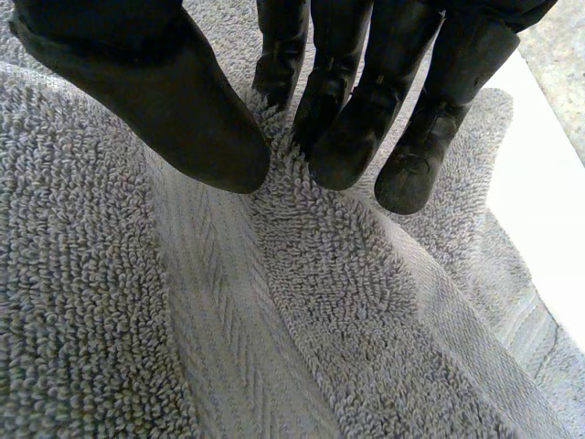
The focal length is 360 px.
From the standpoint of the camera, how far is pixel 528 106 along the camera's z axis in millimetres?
465

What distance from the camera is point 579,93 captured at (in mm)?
498

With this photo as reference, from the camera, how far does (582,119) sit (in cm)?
49.1

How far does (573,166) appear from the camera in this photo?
45.1 centimetres

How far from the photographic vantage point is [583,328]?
288 mm

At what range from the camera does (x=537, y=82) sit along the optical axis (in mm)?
543

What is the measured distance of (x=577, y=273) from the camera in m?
0.327

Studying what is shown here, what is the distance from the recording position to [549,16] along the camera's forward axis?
54.0 cm
